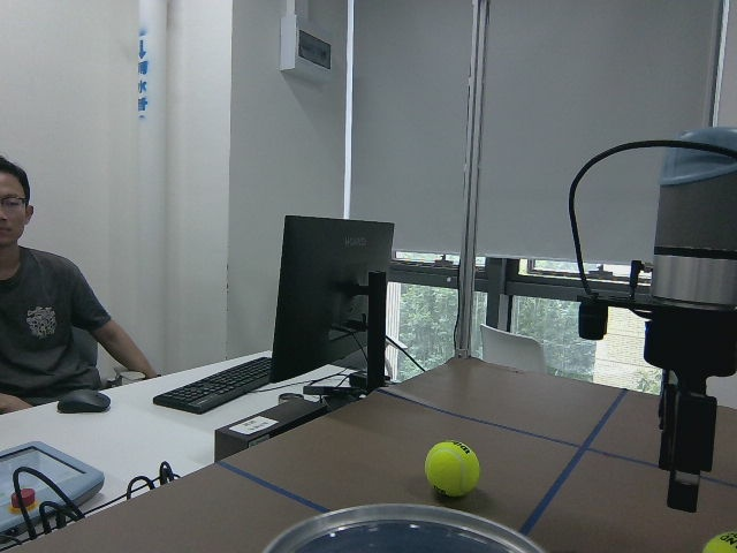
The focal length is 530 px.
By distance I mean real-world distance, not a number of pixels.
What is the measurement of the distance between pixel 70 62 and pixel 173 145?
1.767ft

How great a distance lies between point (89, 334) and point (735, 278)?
1.941 meters

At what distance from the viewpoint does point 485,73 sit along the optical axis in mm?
1347

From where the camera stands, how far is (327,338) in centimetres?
114.8

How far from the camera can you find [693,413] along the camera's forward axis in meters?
0.408

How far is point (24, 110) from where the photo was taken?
2.203 m

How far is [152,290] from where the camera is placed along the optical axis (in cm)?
253.2

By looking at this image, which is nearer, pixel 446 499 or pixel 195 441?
pixel 446 499

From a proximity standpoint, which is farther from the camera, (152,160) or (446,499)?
(152,160)

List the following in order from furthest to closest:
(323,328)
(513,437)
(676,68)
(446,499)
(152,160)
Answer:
(152,160) → (676,68) → (323,328) → (513,437) → (446,499)

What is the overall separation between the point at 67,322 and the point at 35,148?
3.114ft

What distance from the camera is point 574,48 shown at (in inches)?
92.47

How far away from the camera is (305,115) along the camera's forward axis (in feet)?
8.768

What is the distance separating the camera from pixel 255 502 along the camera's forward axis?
64.1cm

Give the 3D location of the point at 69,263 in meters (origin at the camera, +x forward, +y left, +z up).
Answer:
(1.796, 1.005, 0.052)

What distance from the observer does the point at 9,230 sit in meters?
1.600

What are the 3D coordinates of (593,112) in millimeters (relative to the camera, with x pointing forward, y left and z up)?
(2332, -982, 727)

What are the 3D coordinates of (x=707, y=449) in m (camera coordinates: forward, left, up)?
(0.406, -0.259, -0.131)

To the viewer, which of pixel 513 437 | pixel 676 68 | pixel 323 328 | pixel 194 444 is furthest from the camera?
pixel 676 68

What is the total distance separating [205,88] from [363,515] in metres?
2.163

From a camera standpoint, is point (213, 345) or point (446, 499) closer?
point (446, 499)

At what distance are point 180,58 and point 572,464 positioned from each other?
2338 mm

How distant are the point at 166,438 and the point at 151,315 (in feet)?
5.382
